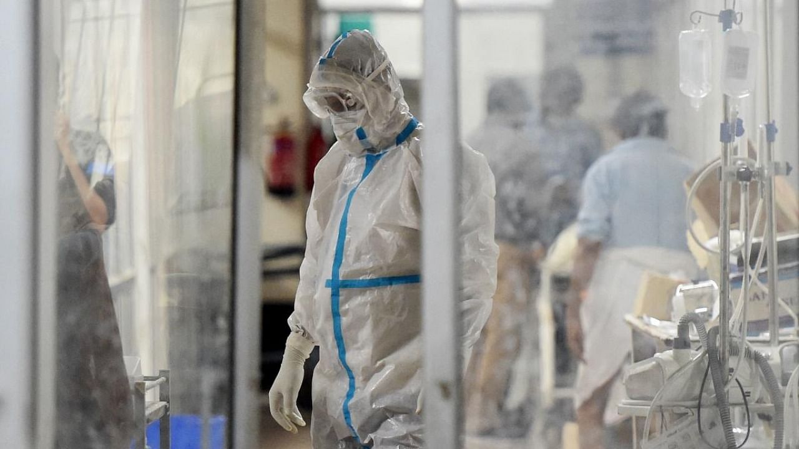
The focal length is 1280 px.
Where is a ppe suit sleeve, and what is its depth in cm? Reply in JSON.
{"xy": [476, 247], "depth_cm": 305.4}
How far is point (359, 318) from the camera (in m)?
3.36
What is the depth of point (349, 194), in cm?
351.5
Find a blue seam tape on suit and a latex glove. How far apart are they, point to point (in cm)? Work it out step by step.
Blue seam tape on suit: pixel (336, 293), depth ≈ 339.1 cm
Latex glove: pixel (290, 383), depth ≈ 366.0 cm
Gap across the image ≈ 30.9 cm
Depth gap = 366.0 - 339.1 = 26.9 cm
Straight-line distance = √(gap across the image² + depth gap²) = √(30.9² + 26.9²) = 41.0 cm
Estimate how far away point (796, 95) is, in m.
2.93
